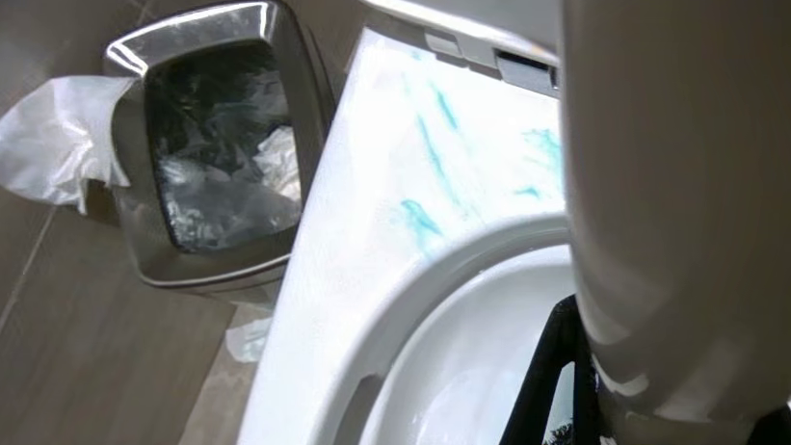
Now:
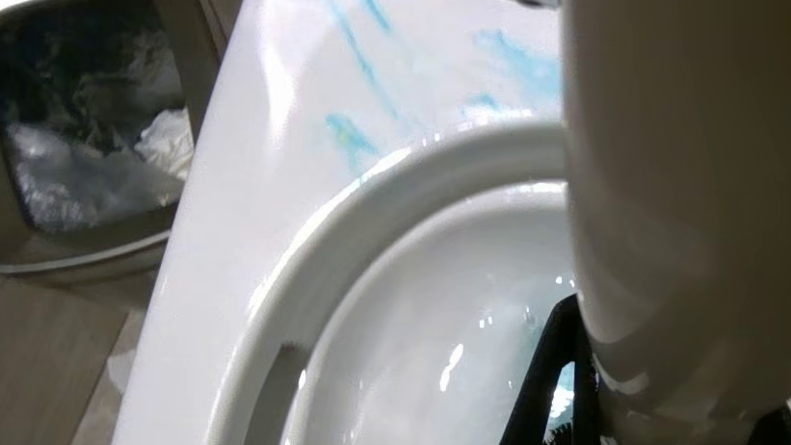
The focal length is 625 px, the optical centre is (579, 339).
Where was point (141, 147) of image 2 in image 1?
[258, 159]
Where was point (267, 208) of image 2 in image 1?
[353, 275]
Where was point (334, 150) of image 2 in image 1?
[406, 230]
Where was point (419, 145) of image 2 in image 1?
[474, 228]
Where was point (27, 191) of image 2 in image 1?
[173, 215]
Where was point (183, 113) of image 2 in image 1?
[290, 131]
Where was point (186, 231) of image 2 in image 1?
[292, 290]
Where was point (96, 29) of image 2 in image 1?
[227, 70]
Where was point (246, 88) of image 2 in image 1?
[342, 176]
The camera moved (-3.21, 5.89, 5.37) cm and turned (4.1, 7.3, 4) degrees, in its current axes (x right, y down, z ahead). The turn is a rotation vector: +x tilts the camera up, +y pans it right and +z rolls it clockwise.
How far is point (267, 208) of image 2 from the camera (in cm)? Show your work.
In image 1: (353, 275)
Lens distortion: small
Without the rotation = (353, 275) rotated by (-4.1, -7.3, -4) degrees = (257, 337)
Parallax in y = 337 - 208 = 129 px
Pixels from centre = 337 - 339 = -2 px
Depth = (focal length * move down - pixels from centre * move ahead) / parallax = (625 * 5.89 - (-2) * 5.37) / 129 = (3681.25 - (-10.74)) / 129 = 3691.99 / 129 = 28.6 cm
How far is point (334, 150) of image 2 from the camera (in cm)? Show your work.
In image 1: (406, 230)
Lens distortion: small
Without the rotation = (406, 230) rotated by (-4.1, -7.3, -4) degrees = (313, 287)
Parallax in y = 287 - 150 = 137 px
Pixels from centre = 287 - 339 = -52 px
Depth = (focal length * move down - pixels from centre * move ahead) / parallax = (625 * 5.89 - (-52) * 5.37) / 137 = (3681.25 - (-279.24)) / 137 = 3960.49 / 137 = 28.9 cm
